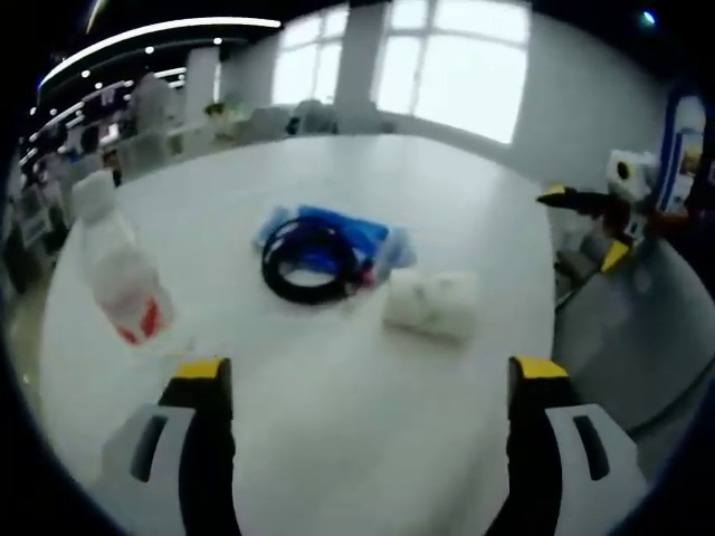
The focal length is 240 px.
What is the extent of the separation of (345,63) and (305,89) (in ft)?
3.17

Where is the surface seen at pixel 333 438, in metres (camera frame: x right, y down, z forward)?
(-0.025, 0.133, 0.142)

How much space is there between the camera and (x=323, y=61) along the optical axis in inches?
102.91

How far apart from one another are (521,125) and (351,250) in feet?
8.00

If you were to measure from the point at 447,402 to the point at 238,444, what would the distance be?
0.584 ft

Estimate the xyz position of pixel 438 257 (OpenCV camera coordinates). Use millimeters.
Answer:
(112, -8, 359)

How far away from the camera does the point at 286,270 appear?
0.28 meters

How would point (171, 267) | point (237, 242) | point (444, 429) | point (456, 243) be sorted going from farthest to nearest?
1. point (456, 243)
2. point (237, 242)
3. point (171, 267)
4. point (444, 429)

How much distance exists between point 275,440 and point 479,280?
0.32 meters

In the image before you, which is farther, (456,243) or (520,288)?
(456,243)

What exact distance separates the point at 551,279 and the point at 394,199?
15.00 inches

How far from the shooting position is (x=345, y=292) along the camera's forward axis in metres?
0.25

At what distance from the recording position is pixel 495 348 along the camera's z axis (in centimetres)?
22.8

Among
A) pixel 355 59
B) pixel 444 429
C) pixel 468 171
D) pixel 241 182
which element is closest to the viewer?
pixel 444 429

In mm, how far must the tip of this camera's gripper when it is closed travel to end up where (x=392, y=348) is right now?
104

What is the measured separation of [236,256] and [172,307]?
0.386ft

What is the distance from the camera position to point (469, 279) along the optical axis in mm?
217

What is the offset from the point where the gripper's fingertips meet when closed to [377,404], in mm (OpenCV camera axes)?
(11, 67, 46)

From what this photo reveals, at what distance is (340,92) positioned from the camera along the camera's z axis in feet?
8.71

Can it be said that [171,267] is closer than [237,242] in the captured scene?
Yes

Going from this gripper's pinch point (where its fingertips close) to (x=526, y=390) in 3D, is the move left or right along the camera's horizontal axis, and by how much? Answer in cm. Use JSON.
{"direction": "right", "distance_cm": 6.3}

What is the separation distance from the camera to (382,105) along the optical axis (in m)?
2.46

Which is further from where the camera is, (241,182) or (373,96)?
(373,96)

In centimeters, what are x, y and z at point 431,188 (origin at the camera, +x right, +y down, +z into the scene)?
(18.6, -21.4, 64.1)

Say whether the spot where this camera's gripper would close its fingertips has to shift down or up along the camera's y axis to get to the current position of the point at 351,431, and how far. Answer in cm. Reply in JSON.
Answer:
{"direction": "down", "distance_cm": 7.9}

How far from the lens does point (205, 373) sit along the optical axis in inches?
2.99

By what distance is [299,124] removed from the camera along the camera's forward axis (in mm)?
2014
